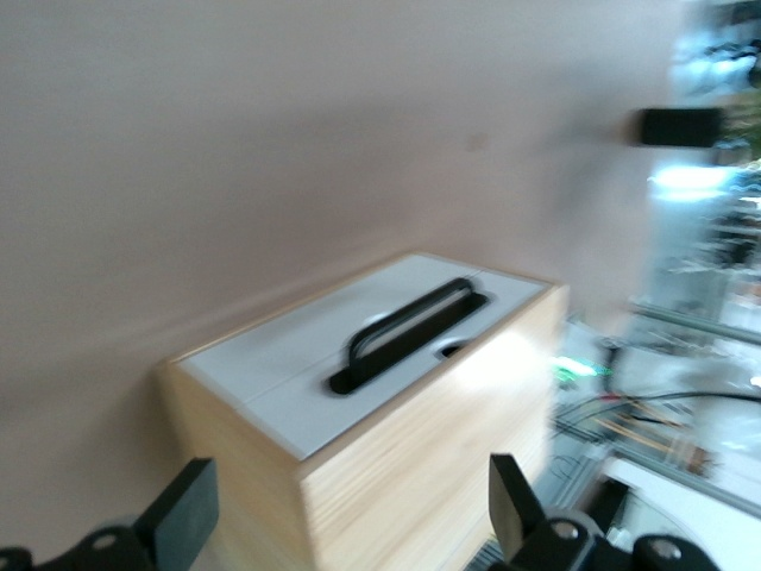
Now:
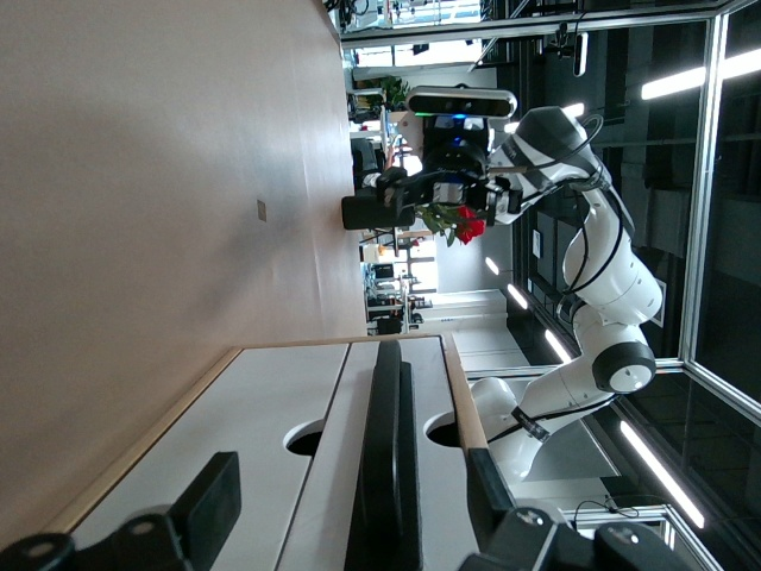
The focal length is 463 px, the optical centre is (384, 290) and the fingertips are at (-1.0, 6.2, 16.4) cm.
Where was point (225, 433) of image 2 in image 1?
[349, 304]
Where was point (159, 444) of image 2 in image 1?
[320, 299]
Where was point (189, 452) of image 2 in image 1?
[326, 307]
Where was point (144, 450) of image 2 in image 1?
[309, 299]
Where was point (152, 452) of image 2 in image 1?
[313, 302]
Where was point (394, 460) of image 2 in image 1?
[375, 343]
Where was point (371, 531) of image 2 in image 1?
[343, 370]
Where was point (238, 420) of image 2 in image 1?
[361, 299]
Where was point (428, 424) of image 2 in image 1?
[448, 341]
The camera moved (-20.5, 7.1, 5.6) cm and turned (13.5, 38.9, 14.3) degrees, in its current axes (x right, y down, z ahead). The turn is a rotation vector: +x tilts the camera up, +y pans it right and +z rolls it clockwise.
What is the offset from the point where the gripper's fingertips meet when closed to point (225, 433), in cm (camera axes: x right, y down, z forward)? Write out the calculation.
Same point in image 1: (349, 304)
Lens distortion: small
With the camera's turn undone = (349, 304) rotated by (-13.5, -38.9, -14.3) degrees = (-35, 511)
Disparity in x = -35 - 225 = -260 px
Pixels from centre = -35 - 384 = -419 px
Depth = (focal length × move right - pixels from centre × move ahead) / disparity = (463 × (-20.5) - (-419) × 5.6) / (-260) = (-9491.5 - (-2346.4)) / (-260) = -7145.1 / (-260) = 27.5 cm
Right of the camera = (x - centre x) × depth / focal length = (225 - 384) × 27.5 / 463 = -9.4 cm
Down from the camera = (y - centre y) × depth / focal length = (433 - 290) × 27.5 / 463 = 8.5 cm
From the fingertips = (right, down, depth) - fingertips = (-9.4, 8.5, 27.5) - (-1.0, 6.2, 16.4) = (-8.4, 2.3, 11.1) cm
Between the fingers? no
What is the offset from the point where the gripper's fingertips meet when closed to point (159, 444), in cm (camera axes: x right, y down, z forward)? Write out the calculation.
Same point in image 1: (320, 299)
Lens distortion: small
With the camera's turn undone = (320, 299) rotated by (-13.5, -38.9, -14.3) degrees = (-95, 523)
Disparity in x = -95 - 159 = -254 px
Pixels from centre = -95 - 384 = -479 px
Depth = (focal length × move right - pixels from centre × move ahead) / disparity = (463 × (-20.5) - (-479) × 5.6) / (-254) = (-9491.5 - (-2682.4)) / (-254) = -6809.1 / (-254) = 26.8 cm
Right of the camera = (x - centre x) × depth / focal length = (159 - 384) × 26.8 / 463 = -13.0 cm
Down from the camera = (y - centre y) × depth / focal length = (444 - 290) × 26.8 / 463 = 8.9 cm
From the fingertips = (right, down, depth) - fingertips = (-13.0, 8.9, 26.8) - (-1.0, 6.2, 16.4) = (-12.0, 2.7, 10.4) cm
Between the fingers? no
